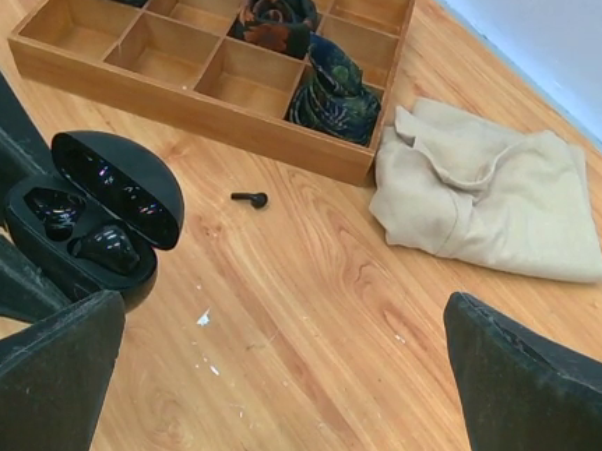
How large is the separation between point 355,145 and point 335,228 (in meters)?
0.08

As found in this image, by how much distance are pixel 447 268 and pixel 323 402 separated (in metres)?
0.17

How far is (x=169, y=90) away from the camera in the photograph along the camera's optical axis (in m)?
0.48

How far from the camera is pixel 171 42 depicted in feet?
1.82

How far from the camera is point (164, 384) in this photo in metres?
0.39

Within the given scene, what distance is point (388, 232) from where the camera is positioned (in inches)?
18.64

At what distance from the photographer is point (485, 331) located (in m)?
0.12

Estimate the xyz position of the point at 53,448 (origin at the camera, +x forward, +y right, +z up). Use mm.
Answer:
(110, -51, -46)

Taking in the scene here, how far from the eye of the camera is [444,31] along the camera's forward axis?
2.237ft

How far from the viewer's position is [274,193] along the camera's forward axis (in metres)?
0.50

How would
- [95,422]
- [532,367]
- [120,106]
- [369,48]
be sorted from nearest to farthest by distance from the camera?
[532,367] → [95,422] → [120,106] → [369,48]

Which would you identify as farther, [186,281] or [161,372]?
[186,281]

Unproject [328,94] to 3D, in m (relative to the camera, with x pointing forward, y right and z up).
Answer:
(0.491, 0.025, 0.118)

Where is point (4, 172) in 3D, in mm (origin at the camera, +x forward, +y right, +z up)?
(181, -99, 18)

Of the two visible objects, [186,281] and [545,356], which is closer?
[545,356]

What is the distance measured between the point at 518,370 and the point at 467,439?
35.0 centimetres

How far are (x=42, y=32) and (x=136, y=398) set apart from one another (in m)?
0.36

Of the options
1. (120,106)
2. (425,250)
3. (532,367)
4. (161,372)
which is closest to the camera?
(532,367)

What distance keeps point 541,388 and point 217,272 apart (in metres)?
0.38

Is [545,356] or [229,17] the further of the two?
[229,17]

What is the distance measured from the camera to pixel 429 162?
48.4 cm

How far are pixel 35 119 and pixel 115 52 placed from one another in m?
0.10

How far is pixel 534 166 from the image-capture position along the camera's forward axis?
531 millimetres
